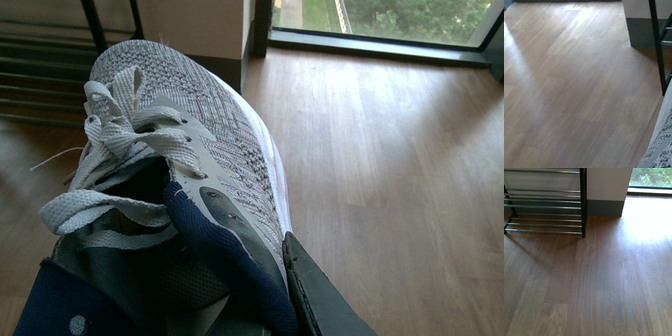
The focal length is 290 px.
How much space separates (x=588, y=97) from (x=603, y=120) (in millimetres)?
127

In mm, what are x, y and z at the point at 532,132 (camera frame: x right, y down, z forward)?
(-178, 156, 924)

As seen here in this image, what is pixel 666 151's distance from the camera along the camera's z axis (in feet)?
0.28

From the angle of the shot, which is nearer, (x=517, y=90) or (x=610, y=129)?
(x=610, y=129)

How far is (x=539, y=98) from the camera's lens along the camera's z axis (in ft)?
3.44

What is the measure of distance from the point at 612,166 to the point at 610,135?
0.11 m

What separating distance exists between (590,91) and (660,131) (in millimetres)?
891

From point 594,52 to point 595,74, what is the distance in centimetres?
14.3

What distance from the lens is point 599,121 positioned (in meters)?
0.87

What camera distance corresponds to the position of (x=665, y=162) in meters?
0.08

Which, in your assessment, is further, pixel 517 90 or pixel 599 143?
pixel 517 90

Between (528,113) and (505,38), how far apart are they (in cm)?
62.9

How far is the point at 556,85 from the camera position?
1.08 metres

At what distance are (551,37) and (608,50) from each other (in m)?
0.34

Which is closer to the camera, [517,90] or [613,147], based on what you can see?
[613,147]

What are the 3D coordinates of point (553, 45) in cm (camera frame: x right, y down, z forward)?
(-15.1, -16.7, 130.7)

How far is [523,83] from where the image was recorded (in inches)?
45.41

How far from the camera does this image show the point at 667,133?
95 mm

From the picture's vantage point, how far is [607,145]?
2.596 ft

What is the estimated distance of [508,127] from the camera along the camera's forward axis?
0.98m

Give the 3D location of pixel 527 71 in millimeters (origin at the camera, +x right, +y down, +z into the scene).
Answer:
(-247, -47, 1210)
